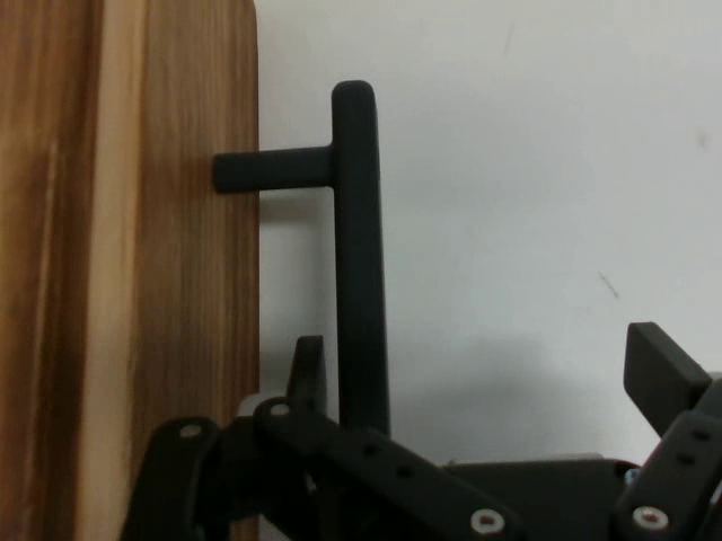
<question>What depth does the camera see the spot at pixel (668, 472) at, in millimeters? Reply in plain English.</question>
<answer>The depth is 103 mm.</answer>
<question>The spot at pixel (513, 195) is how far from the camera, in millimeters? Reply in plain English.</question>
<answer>The camera is 276 mm from the spot at pixel (513, 195).</answer>
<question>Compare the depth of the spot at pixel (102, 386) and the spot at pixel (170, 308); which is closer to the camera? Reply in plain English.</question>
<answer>The spot at pixel (102, 386), it seems.</answer>
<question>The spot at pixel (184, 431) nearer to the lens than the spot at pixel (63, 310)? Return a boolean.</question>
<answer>True</answer>
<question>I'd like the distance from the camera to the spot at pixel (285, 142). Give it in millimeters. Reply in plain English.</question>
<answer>Looks like 298 mm.</answer>
